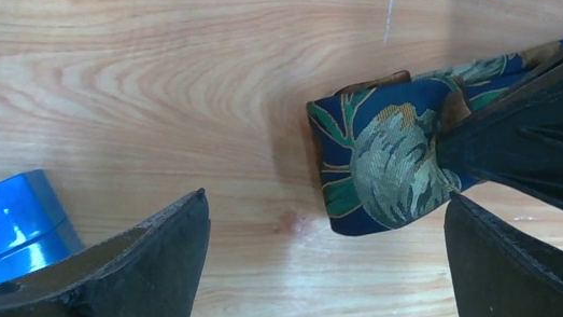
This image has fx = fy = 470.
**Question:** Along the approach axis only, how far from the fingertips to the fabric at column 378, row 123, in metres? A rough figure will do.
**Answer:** 0.03m

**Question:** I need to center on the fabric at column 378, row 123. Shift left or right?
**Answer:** Right

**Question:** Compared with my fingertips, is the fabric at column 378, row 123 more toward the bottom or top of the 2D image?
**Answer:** Top

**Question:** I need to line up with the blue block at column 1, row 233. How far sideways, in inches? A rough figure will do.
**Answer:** Left: 4in

